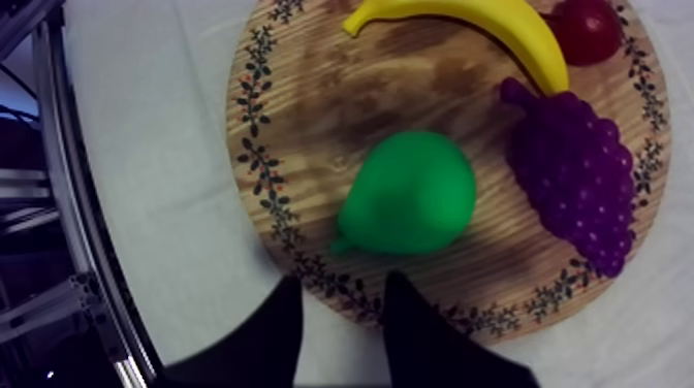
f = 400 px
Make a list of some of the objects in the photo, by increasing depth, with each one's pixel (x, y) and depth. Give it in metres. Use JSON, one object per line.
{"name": "purple toy grapes", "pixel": [571, 164], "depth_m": 0.185}
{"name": "green toy pear", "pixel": [414, 193], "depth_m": 0.190}
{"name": "round wooden board", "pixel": [308, 100], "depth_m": 0.249}

